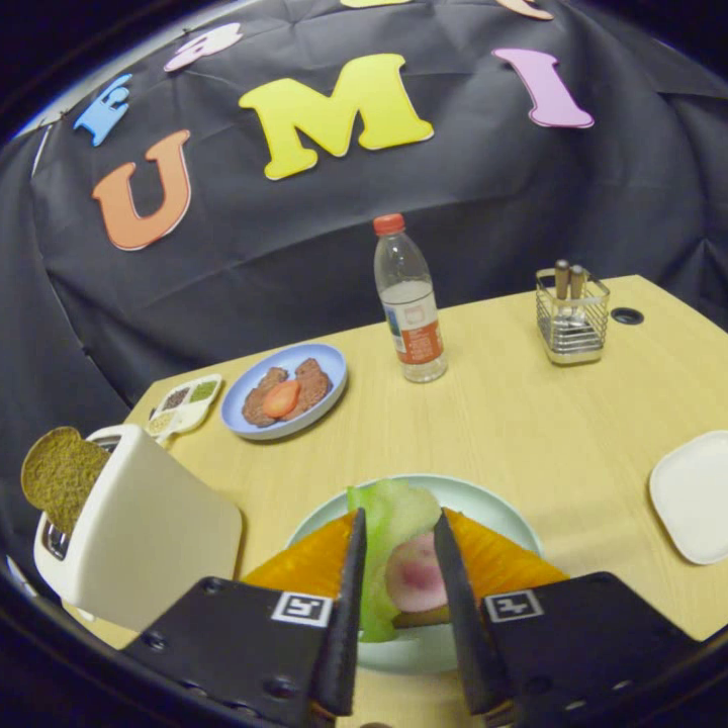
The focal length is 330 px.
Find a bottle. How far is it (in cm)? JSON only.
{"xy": [403, 279], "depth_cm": 34.0}
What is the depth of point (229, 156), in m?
0.473
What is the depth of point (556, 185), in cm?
54.0
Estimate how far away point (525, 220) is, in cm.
59.7
